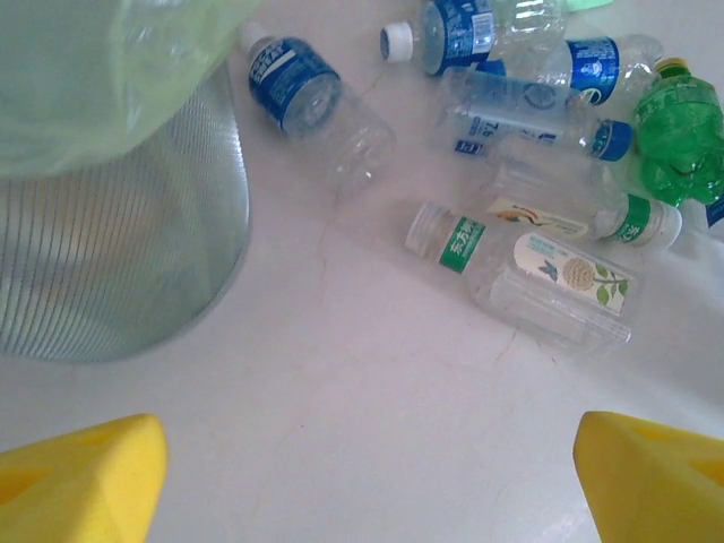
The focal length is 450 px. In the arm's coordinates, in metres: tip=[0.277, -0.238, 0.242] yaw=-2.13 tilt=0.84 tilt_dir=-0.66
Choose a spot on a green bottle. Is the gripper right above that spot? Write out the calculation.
Green bottle: at (680, 119)
Spot straight below the gripper: (333, 446)
Gap right in the image ≈ 0.274 m
Gap up in the image ≈ 0.243 m
Image right, in the arm's axes = (cos(yaw), sin(yaw)) = (cos(-2.13), sin(-2.13)) = (-0.531, -0.848)
Image up, in the arm's axes = (-sin(yaw), cos(yaw)) = (0.848, -0.531)
Move = gap right · image right + gap up · image up = 0.274 · (-0.531, -0.848) + 0.243 · (0.848, -0.531) = (0.061, -0.361) m
Goal = tip + move = (0.277, -0.238) + (0.061, -0.361) = (0.338, -0.599) m
Distance to move = √(0.061² + (-0.361)²) = 0.366 m
Lined up (within 0.02 m)? 0.366 ≥ 0.02, so no
